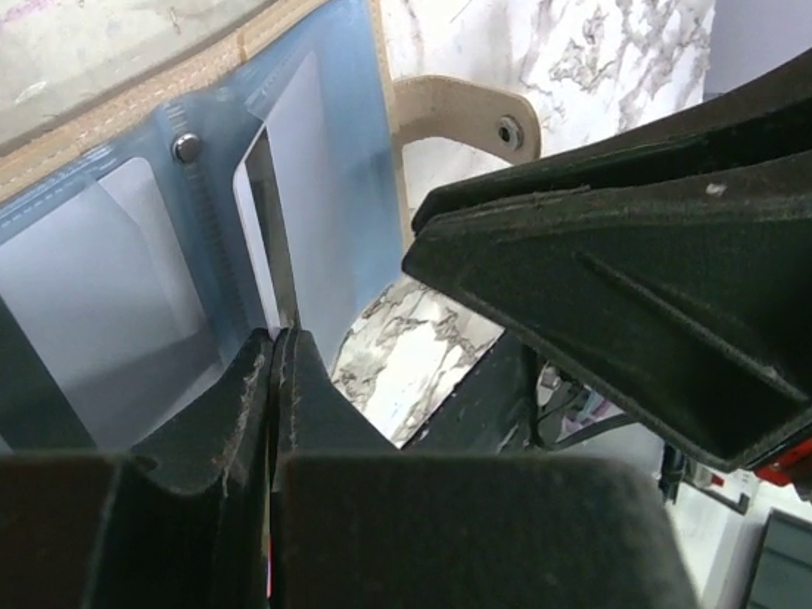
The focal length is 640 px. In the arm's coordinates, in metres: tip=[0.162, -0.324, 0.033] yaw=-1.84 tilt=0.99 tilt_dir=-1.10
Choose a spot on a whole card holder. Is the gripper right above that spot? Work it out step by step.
Whole card holder: pixel (39, 310)
Spot straight below the gripper: (214, 319)
Error right in the image ≈ -0.048 m
Error up in the image ≈ 0.018 m
Image right, in the arm's axes = (cos(yaw), sin(yaw)) = (cos(-1.84), sin(-1.84)) = (-0.266, -0.964)
Image up, in the arm's axes = (-sin(yaw), cos(yaw)) = (0.964, -0.266)
Move = error right × image right + error up × image up = -0.048 × (-0.266, -0.964) + 0.018 × (0.964, -0.266) = (0.030, 0.041) m
New position = tip + move = (0.162, -0.324) + (0.030, 0.041) = (0.192, -0.283) m
Distance to move = √(0.030² + 0.041²) = 0.051 m
Lined up (within 0.02 m)? 0.051 ≥ 0.02, so no
